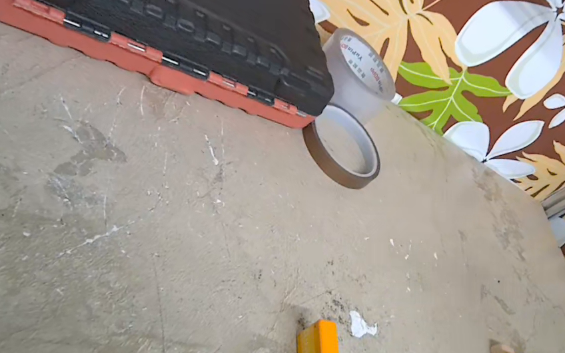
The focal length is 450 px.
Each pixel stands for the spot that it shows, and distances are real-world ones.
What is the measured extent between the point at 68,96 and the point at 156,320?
0.479 ft

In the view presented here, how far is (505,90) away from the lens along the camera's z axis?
0.645 metres

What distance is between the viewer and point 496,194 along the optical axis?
0.675 meters

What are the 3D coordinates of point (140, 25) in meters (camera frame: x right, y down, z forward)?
(-0.087, -0.090, 0.320)

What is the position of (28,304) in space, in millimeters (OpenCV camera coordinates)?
(-118, 58, 237)

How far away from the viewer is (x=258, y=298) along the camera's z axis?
311mm

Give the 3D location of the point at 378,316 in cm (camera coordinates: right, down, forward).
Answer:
(8.3, 11.2, 36.9)

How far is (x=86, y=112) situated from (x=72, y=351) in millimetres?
145

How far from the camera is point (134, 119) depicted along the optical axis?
0.336 m

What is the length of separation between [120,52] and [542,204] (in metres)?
0.839

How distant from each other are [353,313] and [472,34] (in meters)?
0.413

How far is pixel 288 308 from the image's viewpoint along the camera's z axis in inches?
12.57

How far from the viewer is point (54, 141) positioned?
293mm

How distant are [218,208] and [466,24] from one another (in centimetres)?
42.6

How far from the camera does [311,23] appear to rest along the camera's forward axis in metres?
0.449

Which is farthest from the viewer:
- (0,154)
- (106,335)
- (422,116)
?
(422,116)

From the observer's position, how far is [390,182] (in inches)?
19.59

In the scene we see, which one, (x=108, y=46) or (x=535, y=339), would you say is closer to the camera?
(x=108, y=46)

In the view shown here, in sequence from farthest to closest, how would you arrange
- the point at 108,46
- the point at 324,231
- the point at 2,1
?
the point at 324,231 > the point at 108,46 > the point at 2,1

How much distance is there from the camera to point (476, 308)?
1.526 feet

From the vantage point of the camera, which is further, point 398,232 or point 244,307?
point 398,232

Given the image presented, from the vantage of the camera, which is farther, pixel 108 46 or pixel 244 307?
pixel 108 46

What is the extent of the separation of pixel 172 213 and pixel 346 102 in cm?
24.8
